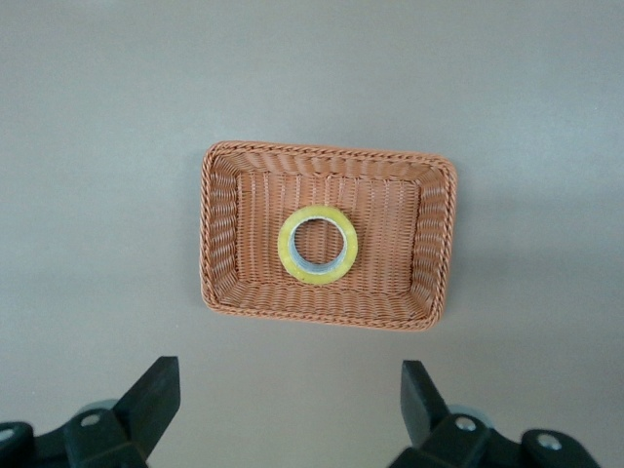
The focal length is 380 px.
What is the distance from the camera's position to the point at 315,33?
0.541m

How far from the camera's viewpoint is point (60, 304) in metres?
0.622

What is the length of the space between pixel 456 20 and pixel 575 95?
0.654ft

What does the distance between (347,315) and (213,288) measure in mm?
199

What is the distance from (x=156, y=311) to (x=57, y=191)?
9.72 inches

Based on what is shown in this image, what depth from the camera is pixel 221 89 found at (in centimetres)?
56.0

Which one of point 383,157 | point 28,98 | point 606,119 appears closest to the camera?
point 383,157

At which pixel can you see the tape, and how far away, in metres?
(291, 250), 0.540 metres

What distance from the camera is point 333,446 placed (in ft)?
2.059

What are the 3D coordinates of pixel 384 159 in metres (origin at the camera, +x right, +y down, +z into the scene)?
(0.092, -0.104, 0.500)

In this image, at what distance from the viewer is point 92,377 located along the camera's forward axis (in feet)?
2.091

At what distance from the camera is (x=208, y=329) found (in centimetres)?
61.3

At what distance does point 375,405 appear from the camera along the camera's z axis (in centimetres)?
61.4

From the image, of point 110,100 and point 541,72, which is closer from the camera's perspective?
point 541,72

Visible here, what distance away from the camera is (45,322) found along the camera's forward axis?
0.628m

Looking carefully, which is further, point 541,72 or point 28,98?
point 28,98

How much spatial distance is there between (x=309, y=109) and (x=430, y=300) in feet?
1.075

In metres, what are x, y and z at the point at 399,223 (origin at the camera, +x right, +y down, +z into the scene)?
(0.126, -0.022, 0.568)
